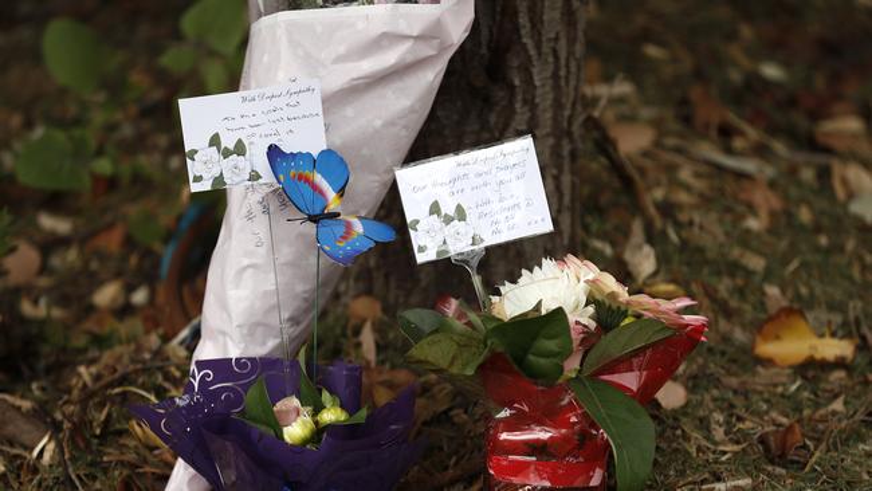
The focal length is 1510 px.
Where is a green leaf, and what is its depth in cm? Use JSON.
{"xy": [624, 342], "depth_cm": 91.1}
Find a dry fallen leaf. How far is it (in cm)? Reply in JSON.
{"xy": [798, 341], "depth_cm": 119.7}
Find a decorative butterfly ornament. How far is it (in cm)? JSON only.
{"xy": [326, 201], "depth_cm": 98.3}
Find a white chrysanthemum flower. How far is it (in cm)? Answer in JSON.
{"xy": [548, 291], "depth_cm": 93.1}
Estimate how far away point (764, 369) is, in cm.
119.6
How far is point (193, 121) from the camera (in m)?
0.981
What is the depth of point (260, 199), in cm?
101.2
